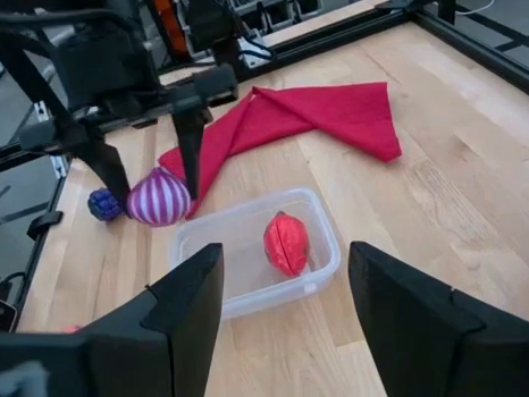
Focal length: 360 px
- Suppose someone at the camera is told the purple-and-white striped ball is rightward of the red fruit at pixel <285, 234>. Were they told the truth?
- No
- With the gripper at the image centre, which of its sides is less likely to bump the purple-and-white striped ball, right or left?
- Right
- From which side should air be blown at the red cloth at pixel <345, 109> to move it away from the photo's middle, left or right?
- Left
